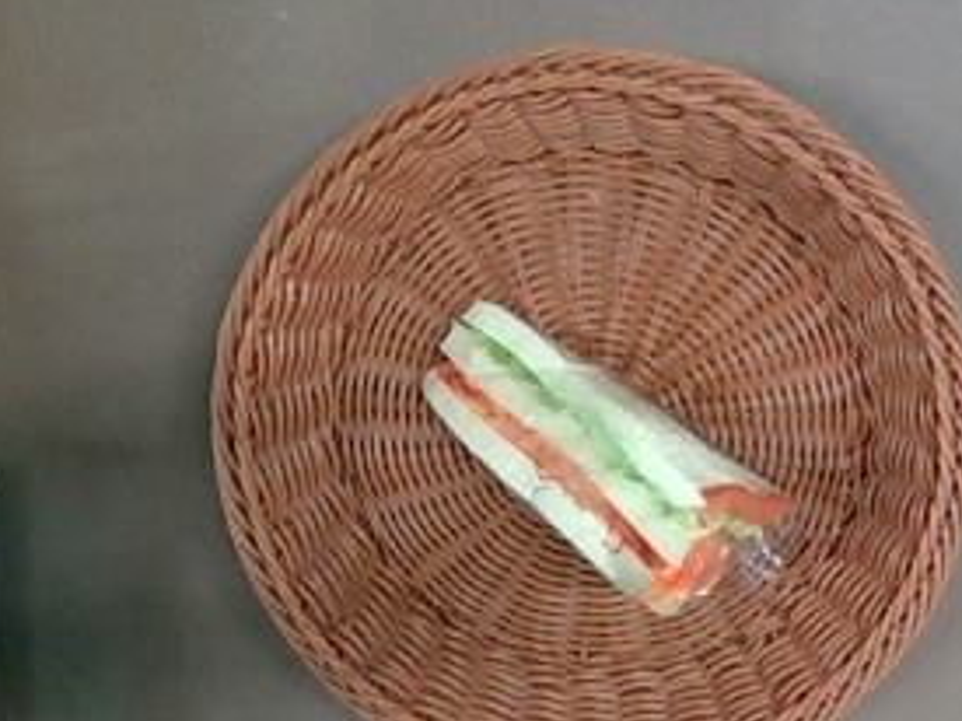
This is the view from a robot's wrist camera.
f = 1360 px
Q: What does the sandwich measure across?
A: 5.6 cm.
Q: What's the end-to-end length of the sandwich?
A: 16.2 cm.
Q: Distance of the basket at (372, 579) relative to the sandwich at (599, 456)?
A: 14.5 cm.
